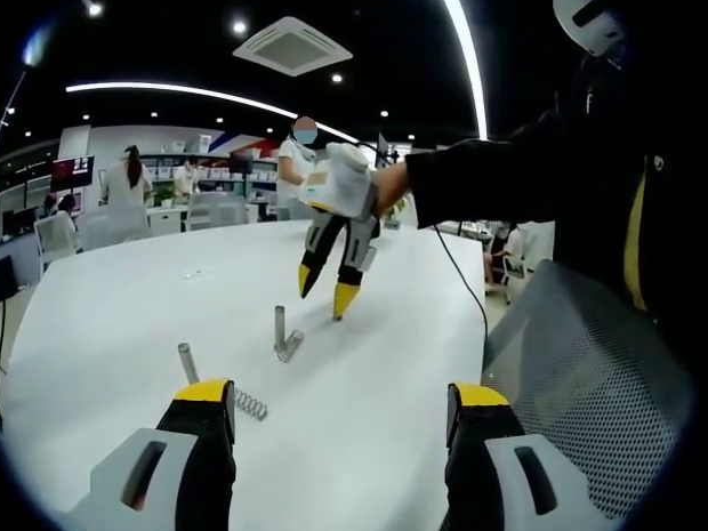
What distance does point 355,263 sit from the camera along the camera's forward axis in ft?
0.969

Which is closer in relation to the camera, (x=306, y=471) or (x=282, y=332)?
(x=306, y=471)

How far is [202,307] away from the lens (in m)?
0.341

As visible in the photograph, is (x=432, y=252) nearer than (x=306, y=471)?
No

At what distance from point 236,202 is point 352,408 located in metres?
2.711

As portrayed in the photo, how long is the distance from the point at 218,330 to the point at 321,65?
2.870m

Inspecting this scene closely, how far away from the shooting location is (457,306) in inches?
18.76

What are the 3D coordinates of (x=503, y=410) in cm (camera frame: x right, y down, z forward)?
(6.2, 5.9, 7.3)

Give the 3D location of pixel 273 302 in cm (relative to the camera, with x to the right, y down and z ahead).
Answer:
(-14.1, 6.4, 40.5)

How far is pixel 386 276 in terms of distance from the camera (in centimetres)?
61.4

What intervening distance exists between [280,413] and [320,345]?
0.406 feet

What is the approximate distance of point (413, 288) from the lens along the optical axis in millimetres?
557

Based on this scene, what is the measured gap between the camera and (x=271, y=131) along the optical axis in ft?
17.127

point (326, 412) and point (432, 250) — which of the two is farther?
point (432, 250)

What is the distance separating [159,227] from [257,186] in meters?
3.494

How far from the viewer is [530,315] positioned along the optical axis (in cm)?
25.8

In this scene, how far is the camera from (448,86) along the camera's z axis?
2635 millimetres

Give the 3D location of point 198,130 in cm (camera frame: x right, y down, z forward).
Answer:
(-348.5, -310.3, 400.9)

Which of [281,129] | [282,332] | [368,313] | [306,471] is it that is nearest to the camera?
[306,471]

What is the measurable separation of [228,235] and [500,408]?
3.468 feet

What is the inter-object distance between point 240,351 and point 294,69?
2963 millimetres

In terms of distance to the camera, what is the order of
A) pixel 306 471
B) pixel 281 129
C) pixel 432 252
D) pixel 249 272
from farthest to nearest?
1. pixel 281 129
2. pixel 432 252
3. pixel 249 272
4. pixel 306 471

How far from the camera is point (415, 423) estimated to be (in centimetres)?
18.9
